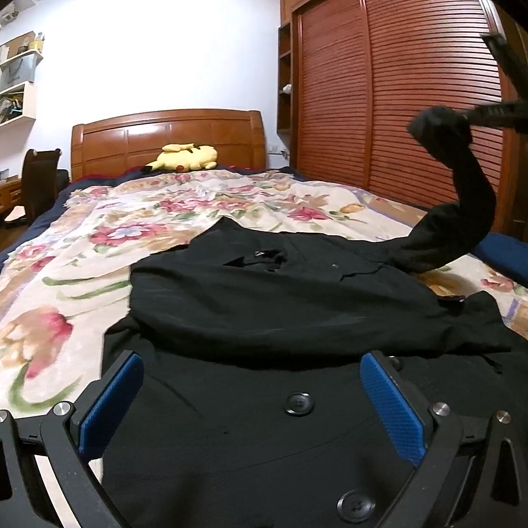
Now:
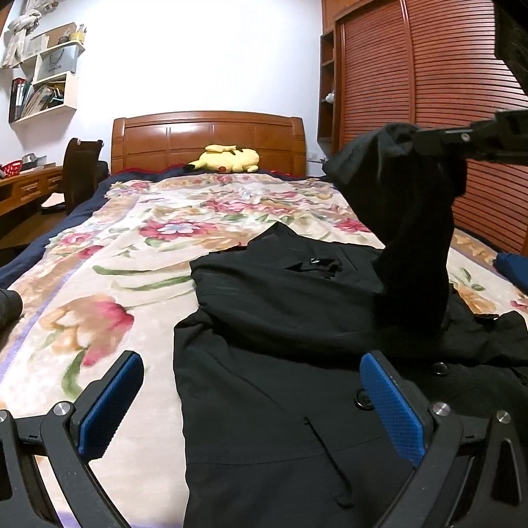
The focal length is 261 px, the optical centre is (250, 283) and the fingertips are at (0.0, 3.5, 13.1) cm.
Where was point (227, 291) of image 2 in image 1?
[156, 293]
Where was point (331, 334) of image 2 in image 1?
[258, 331]
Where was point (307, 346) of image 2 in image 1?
[231, 347]
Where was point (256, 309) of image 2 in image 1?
[183, 310]
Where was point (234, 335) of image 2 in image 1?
[161, 339]
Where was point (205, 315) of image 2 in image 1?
[132, 320]
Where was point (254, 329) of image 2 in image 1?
[178, 331]
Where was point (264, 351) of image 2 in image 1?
[191, 354]
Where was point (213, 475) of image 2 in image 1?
[123, 483]
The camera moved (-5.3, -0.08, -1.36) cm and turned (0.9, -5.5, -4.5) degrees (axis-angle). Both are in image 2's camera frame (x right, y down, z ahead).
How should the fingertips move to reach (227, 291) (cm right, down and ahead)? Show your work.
Match in image 1: (156, 293)
Lens distortion: too large to triangulate
Depth by eye ≈ 30.4 cm
Right of the camera = (x − centre x) × depth ÷ focal length = (227 − 250) × 30.4 ÷ 261 = -2.7 cm
Down from the camera = (y − centre y) × depth ÷ focal length = (291 − 283) × 30.4 ÷ 261 = 0.9 cm
From the fingertips = (right, down, depth) − fingertips = (-2.7, 0.9, 30.4) − (0.0, 3.5, 13.1) = (-2.7, -2.6, 17.3) cm
Would closing now pinch that exact spot? no
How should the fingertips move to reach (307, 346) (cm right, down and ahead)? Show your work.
Match in image 1: (231, 347)
Lens distortion: small
Corrected for the turn = (231, 347) rotated by (-0.9, 5.5, 4.5) degrees = (251, 350)
Disparity in x = 251 − 307 = -56 px
Pixels from centre = 251 − 250 = 1 px
Depth = (focal length × move right − pixels from centre × move ahead) ÷ disparity = (261 × (-5.3) − 1 × (-1.36)) ÷ (-56) = (-1383.3 − (-1.36)) ÷ (-56) = -1381.94 ÷ (-56) = 24.7 cm
Right of the camera ≈ 5.6 cm
Down from the camera ≈ 6.2 cm
From the fingertips = (right, down, depth) − fingertips = (5.6, 6.2, 24.7) − (0.0, 3.5, 13.1) = (5.6, 2.7, 11.6) cm
Would closing now pinch that exact spot? no
